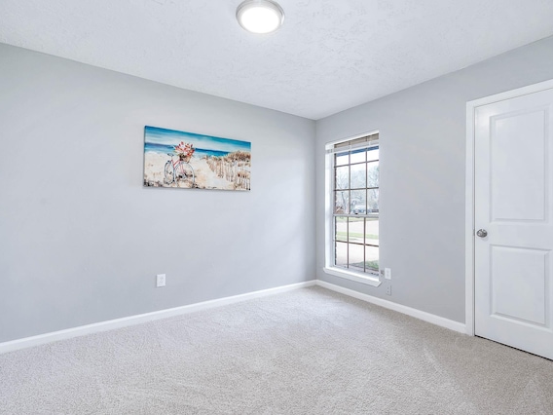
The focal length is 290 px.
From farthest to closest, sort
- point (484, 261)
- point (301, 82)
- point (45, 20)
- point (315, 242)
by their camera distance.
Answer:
point (315, 242) > point (301, 82) > point (484, 261) > point (45, 20)

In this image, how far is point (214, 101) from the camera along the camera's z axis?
3.36 m

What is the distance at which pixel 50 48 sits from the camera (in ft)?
7.92

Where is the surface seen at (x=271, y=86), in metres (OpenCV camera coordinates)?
(-0.05, -1.28, 3.09)

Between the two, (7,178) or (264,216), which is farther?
(264,216)

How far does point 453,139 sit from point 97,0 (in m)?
2.98

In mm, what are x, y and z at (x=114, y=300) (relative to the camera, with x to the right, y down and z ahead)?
(-1522, 876, 2787)

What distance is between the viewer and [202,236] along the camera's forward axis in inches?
129

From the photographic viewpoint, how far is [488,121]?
2.47 meters

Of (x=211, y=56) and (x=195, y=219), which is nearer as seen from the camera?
(x=211, y=56)

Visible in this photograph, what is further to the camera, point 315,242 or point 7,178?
point 315,242

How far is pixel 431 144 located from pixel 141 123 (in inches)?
114

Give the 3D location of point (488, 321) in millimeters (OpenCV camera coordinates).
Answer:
(1832, 989, 2469)

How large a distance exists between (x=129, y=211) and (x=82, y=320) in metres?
1.03

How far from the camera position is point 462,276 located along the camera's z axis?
2.64 meters

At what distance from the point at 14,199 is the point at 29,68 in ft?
3.51

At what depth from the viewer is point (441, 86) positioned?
2789 mm

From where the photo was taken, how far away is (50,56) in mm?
2509

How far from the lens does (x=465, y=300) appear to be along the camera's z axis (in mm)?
2605

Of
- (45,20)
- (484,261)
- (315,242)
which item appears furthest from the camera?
(315,242)

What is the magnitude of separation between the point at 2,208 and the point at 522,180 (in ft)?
13.5

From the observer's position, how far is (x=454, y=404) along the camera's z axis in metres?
1.67

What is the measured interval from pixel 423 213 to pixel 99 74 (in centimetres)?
339
